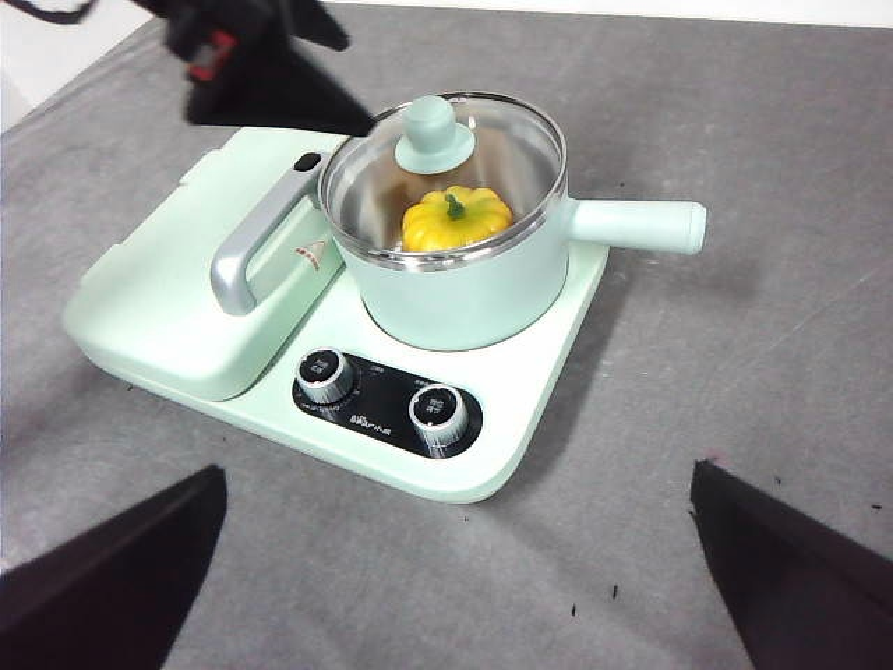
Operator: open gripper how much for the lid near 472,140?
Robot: about 4 inches
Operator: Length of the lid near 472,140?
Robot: about 6 inches
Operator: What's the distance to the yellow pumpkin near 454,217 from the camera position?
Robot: about 17 inches
